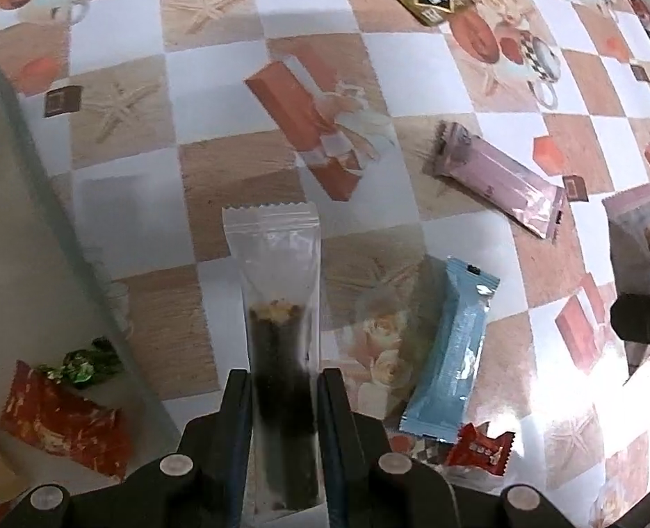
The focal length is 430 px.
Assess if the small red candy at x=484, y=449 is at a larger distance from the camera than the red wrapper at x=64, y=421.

yes

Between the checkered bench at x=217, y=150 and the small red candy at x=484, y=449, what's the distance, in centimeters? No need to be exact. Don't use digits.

twenty-three centimetres

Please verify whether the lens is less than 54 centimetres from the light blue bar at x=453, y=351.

yes

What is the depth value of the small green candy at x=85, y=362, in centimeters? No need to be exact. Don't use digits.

eighteen centimetres

